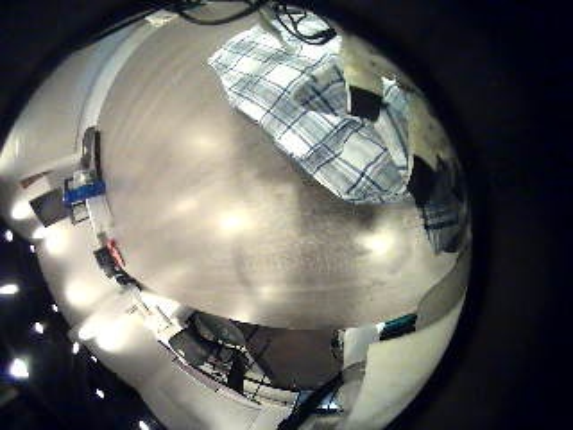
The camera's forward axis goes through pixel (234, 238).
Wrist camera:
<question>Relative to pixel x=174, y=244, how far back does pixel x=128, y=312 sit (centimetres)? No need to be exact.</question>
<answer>Approx. 273 cm.</answer>
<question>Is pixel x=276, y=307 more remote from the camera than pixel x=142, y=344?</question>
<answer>No.</answer>
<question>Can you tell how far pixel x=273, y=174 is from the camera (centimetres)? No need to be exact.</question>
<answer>Approx. 14 cm.</answer>
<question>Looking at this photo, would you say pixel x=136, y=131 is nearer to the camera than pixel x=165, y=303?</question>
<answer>Yes.</answer>
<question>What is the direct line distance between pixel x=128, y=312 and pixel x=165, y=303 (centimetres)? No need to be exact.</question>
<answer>Approx. 310 cm.</answer>
